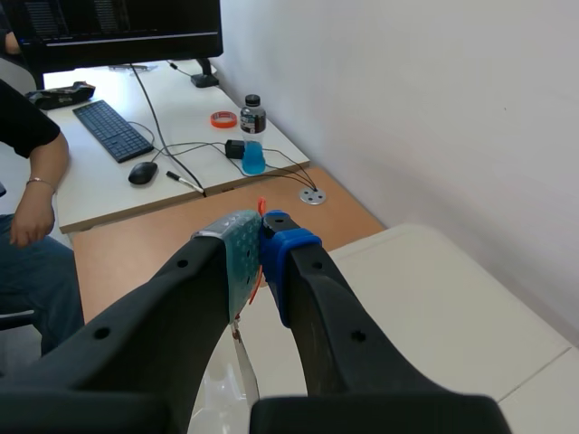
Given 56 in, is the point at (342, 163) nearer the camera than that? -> yes
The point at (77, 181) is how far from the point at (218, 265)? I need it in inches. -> Around 40.7 in, point to point.
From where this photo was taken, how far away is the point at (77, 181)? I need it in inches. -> Approximately 37.6 in.
